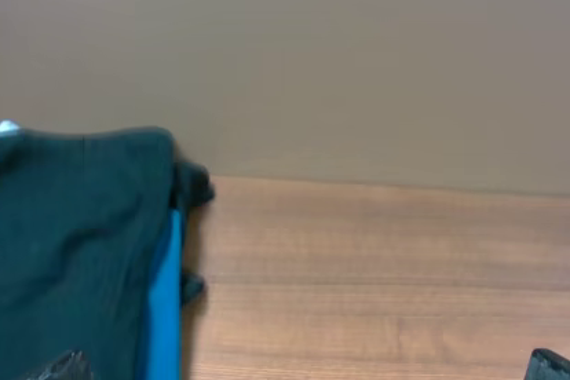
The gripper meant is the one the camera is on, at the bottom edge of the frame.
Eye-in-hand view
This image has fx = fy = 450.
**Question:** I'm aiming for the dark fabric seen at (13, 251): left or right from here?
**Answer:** Left.

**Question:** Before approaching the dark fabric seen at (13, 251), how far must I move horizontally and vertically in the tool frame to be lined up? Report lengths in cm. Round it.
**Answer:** It's 23 cm to the left and 10 cm down in the gripper's frame.

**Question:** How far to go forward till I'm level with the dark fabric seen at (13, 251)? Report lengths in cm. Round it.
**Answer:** 22 cm in the pointing direction.

